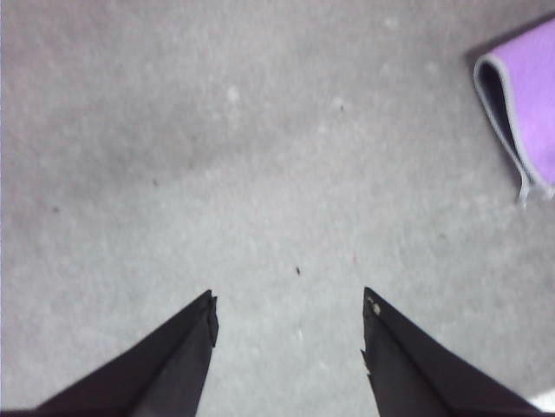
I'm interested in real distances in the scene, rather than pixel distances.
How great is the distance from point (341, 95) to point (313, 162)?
2.13 inches

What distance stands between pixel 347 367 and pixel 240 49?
253mm

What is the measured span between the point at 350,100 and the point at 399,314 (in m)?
0.216

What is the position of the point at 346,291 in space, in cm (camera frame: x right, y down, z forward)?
(4.4, 6.4, 30.4)

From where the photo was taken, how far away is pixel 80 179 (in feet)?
0.950

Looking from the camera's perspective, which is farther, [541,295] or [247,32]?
[541,295]

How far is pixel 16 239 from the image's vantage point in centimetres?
29.0

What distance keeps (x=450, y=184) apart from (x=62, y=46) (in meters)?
0.302

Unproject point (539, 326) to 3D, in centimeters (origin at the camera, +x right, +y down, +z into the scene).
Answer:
(19.8, 9.3, 31.2)

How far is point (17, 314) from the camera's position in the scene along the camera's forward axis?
293 mm

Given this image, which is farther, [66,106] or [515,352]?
[515,352]

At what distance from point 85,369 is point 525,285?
1.127 feet

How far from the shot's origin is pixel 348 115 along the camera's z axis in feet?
0.969

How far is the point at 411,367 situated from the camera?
0.085m

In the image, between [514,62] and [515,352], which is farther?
[515,352]

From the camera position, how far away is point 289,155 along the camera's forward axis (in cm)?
29.5

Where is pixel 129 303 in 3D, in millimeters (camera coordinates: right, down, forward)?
(-119, 72, 296)

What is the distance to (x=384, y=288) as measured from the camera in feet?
1.000

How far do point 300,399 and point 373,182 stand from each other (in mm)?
177

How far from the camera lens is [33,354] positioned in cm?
29.5

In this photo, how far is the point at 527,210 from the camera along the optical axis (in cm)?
30.5
